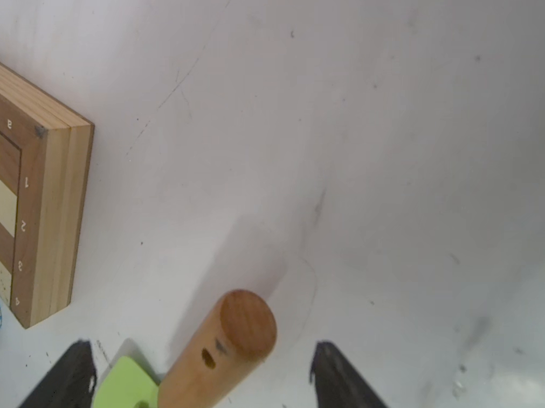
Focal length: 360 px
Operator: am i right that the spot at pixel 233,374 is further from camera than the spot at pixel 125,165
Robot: no
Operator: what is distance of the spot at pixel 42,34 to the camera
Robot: ~7.1 in
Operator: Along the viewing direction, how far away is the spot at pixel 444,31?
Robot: ~4.1 in
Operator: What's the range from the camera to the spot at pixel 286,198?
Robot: ~5.3 in
